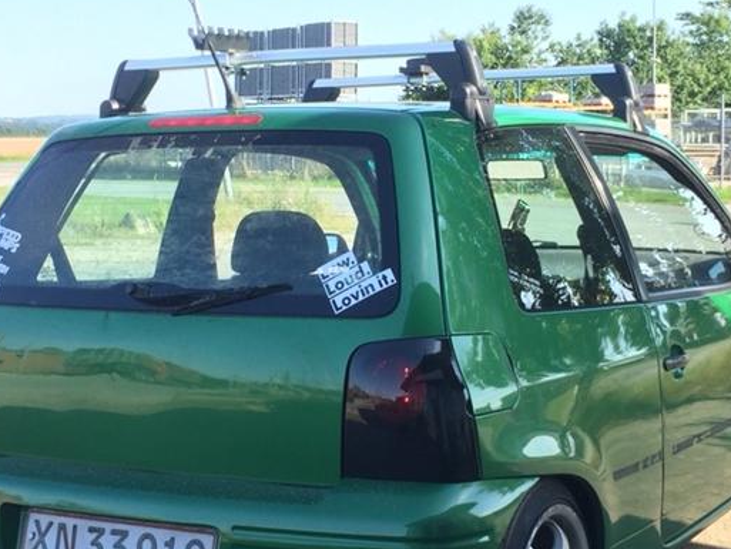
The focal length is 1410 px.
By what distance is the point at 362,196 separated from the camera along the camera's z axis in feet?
12.0

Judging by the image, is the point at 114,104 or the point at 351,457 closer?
the point at 351,457

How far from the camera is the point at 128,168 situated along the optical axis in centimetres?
411

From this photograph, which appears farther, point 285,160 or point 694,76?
point 694,76

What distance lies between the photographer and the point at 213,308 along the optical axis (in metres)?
3.63

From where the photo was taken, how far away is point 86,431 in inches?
147

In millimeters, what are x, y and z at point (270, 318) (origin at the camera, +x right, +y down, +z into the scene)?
(-238, 111, 3546)

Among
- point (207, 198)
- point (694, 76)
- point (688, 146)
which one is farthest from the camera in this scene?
point (694, 76)

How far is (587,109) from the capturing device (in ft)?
18.9

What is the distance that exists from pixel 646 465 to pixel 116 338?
1.62 m

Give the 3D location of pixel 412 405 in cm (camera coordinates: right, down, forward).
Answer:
(11, 31, 336)

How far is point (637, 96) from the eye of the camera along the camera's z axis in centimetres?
518

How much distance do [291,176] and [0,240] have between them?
880 mm

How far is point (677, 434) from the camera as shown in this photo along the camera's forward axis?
4.41m

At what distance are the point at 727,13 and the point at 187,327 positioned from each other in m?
68.3

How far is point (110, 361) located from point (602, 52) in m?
56.6

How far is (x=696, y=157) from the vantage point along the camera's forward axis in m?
40.6

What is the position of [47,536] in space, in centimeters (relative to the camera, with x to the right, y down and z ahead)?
(-82, 68, 369)

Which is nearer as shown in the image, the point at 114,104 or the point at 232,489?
the point at 232,489

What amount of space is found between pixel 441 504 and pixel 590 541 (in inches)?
33.4

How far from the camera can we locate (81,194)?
409 cm

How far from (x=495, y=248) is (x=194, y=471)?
38.3 inches

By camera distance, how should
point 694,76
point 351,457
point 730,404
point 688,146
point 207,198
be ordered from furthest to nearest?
point 694,76, point 688,146, point 730,404, point 207,198, point 351,457
